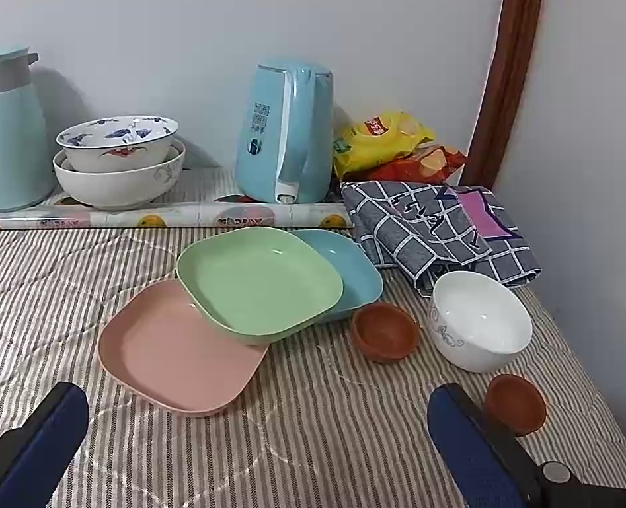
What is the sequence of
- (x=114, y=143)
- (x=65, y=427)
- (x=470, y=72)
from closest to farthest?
(x=65, y=427)
(x=114, y=143)
(x=470, y=72)

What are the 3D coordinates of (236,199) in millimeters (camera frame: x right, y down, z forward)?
(-115, -82, 602)

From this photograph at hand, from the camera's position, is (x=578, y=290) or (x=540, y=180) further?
(x=540, y=180)

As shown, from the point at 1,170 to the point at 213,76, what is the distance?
36.4 centimetres

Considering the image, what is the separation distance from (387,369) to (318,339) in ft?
0.253

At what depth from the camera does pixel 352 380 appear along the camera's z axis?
0.377 metres

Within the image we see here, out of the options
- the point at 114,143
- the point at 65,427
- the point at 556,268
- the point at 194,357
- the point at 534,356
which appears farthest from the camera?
the point at 556,268

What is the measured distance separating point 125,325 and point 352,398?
22.6 cm

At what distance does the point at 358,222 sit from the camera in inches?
21.30

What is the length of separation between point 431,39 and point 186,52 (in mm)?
434

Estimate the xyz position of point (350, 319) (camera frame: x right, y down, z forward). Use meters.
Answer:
(0.041, 0.070, 0.435)

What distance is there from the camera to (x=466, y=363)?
380mm

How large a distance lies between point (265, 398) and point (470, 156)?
2.268 ft

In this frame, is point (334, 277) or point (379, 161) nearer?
point (334, 277)

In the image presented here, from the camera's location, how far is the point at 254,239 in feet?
1.450

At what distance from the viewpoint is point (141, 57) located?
550 mm

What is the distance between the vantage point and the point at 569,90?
566 millimetres

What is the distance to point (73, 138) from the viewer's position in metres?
0.519

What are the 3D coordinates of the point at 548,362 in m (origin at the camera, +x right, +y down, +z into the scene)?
(0.302, 0.131, 0.438)

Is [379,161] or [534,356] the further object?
[379,161]

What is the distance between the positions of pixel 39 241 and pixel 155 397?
30.0 cm

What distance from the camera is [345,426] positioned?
1.091ft

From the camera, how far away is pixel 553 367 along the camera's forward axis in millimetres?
433
